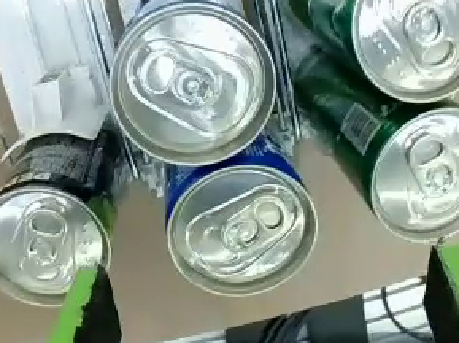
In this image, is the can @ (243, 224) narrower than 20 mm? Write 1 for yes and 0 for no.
0
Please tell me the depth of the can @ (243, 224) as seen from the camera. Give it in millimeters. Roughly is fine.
~192 mm
